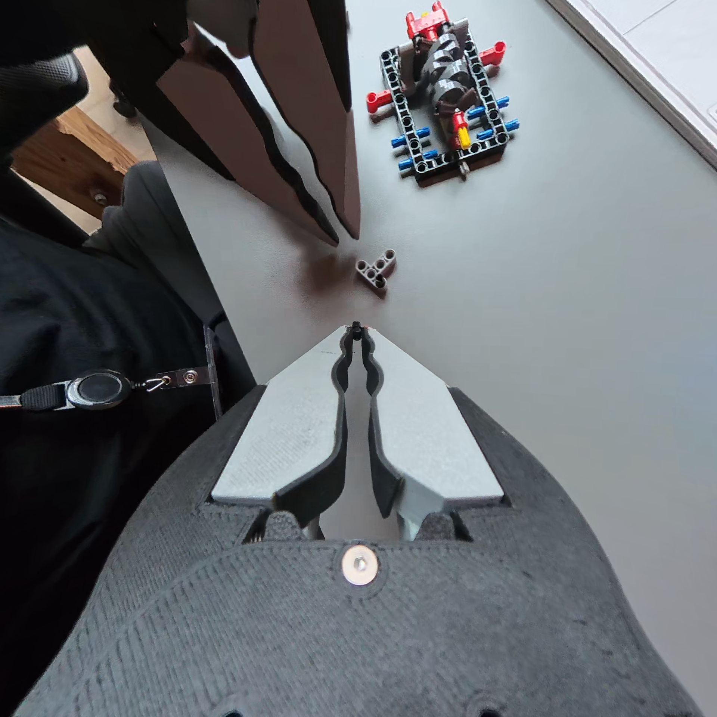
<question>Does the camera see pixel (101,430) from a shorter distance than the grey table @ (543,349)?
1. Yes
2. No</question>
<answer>2. No</answer>
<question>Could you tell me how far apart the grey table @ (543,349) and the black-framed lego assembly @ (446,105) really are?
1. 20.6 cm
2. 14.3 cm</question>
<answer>2. 14.3 cm</answer>
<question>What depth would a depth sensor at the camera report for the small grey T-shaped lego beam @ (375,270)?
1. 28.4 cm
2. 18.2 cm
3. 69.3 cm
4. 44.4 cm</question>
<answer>2. 18.2 cm</answer>
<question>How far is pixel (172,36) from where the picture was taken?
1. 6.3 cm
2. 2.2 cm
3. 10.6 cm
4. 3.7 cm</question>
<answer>3. 10.6 cm</answer>
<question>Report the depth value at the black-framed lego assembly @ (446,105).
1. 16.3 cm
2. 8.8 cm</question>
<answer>1. 16.3 cm</answer>
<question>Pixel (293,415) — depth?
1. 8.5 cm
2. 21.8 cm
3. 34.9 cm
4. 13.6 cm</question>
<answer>1. 8.5 cm</answer>
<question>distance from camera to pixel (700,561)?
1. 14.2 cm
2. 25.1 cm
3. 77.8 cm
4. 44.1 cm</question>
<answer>1. 14.2 cm</answer>
